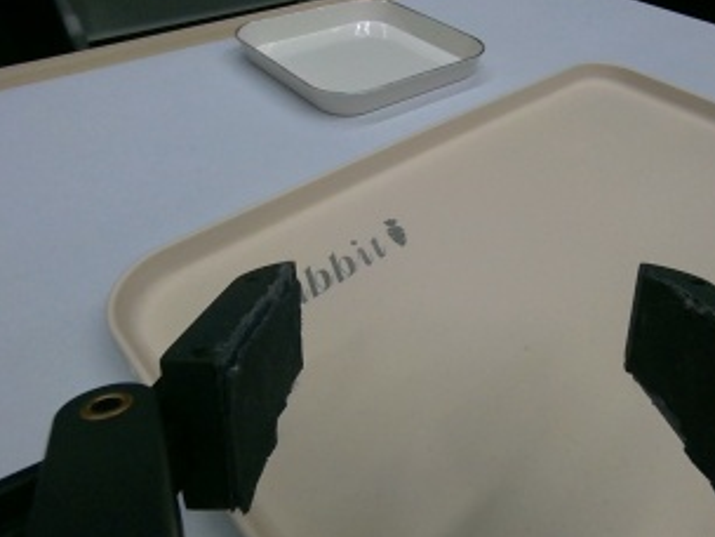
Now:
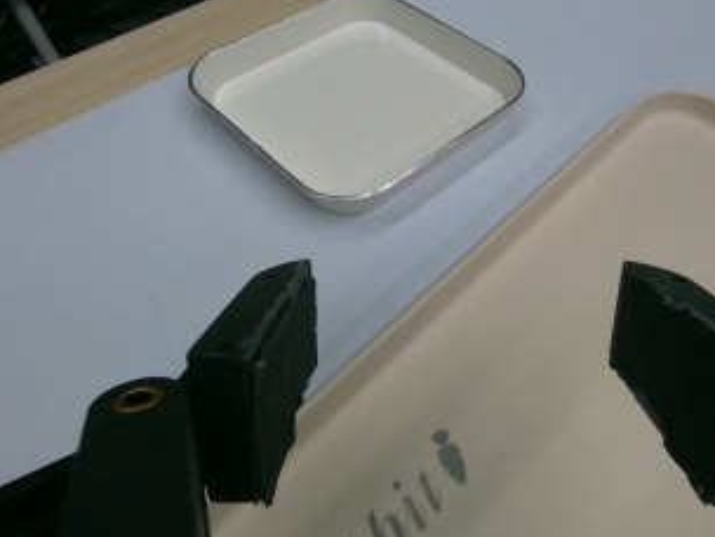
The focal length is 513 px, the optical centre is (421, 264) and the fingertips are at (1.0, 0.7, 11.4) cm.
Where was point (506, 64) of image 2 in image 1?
[473, 40]
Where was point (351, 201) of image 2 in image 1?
[344, 100]
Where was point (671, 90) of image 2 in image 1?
[598, 62]
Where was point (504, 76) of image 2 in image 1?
[469, 47]
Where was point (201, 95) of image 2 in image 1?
[246, 42]
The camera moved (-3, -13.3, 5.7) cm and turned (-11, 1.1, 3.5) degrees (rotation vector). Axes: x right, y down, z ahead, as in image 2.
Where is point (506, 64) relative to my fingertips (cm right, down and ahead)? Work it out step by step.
In image 1: (473, 40)
Lens distortion: small
With the camera's turn undone = (473, 40) rotated by (11, -1.1, -3.5) degrees = (450, -92)
Disparity in y = -92 - 64 = -156 px
Pixels from centre = -92 - 264 = -356 px
Depth = (focal length * move down - pixels from centre * move ahead) / disparity = (513 * (-13.3) - (-356) * 5.7) / (-156) = (-6822.9 - (-2029.2)) / (-156) = -4793.7 / (-156) = 30.7 cm
Right of the camera = (x - centre x) * depth / focal length = (506 - 421) * 30.7 / 513 = 5.1 cm
Down from the camera = (y - centre y) * depth / focal length = (64 - 264) * 30.7 / 513 = -12.0 cm
From the fingertips = (right, down, depth) - fingertips = (5.1, -12.0, 30.7) - (1.0, 0.7, 11.4) = (4.1, -12.7, 19.3) cm
Is that point where the fingertips would close? no
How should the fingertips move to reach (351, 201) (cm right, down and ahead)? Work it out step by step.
In image 1: (344, 100)
Lens distortion: small
With the camera's turn undone = (344, 100) rotated by (11, -1.1, -3.5) degrees = (313, -12)
Disparity in y = -12 - 201 = -213 px
Pixels from centre = -12 - 264 = -276 px
Depth = (focal length * move down - pixels from centre * move ahead) / disparity = (513 * (-13.3) - (-276) * 5.7) / (-213) = (-6822.9 - (-1573.2)) / (-213) = -5249.7 / (-213) = 24.6 cm
Right of the camera = (x - centre x) * depth / focal length = (351 - 421) * 24.6 / 513 = -3.4 cm
Down from the camera = (y - centre y) * depth / focal length = (201 - 264) * 24.6 / 513 = -3.0 cm
From the fingertips = (right, down, depth) - fingertips = (-3.4, -3.0, 24.6) - (1.0, 0.7, 11.4) = (-4.4, -3.7, 13.2) cm
Is that point where the fingertips would close? no
